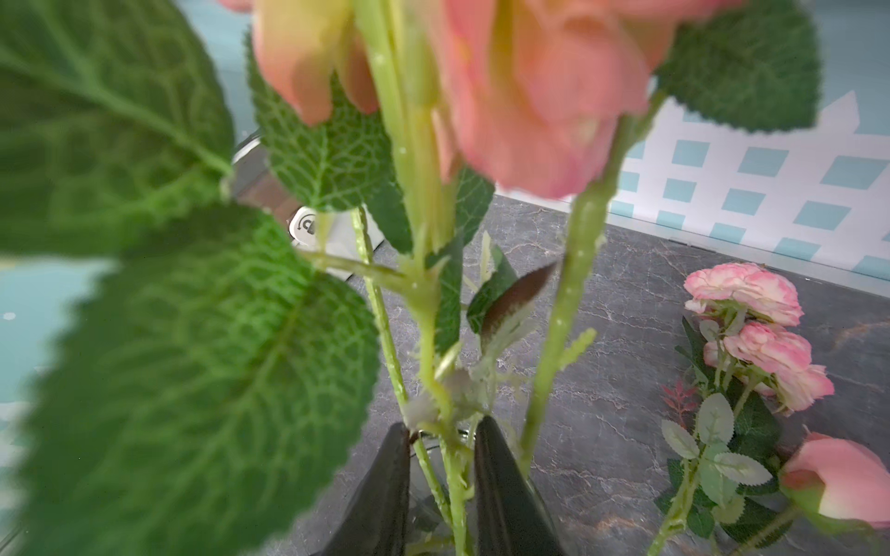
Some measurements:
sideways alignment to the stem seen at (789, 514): right: 26.8 centimeters
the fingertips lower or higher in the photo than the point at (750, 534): higher
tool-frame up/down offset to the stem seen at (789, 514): down: 17.5 centimeters
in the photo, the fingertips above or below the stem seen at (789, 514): above
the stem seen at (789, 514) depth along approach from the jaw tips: 7.5 centimeters
